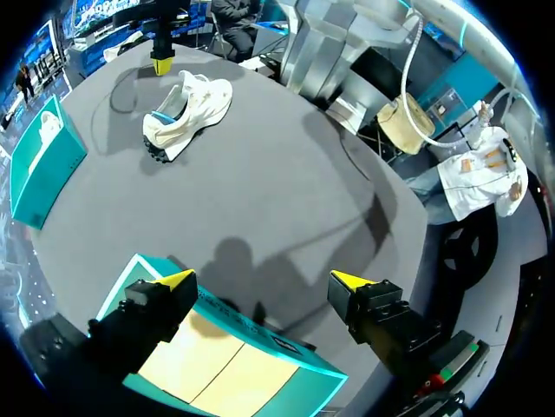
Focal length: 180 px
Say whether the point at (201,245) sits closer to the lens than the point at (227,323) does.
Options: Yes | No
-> No
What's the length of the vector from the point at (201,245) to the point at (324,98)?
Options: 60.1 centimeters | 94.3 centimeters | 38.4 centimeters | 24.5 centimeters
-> 94.3 centimeters
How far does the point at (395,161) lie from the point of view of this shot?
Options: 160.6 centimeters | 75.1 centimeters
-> 160.6 centimeters
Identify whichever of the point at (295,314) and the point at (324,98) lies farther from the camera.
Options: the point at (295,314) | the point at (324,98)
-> the point at (324,98)
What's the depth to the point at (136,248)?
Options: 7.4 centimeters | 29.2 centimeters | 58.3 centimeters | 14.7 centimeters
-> 29.2 centimeters
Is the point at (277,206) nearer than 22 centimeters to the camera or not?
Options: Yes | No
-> No
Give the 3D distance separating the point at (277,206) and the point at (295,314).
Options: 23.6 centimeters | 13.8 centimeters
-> 23.6 centimeters
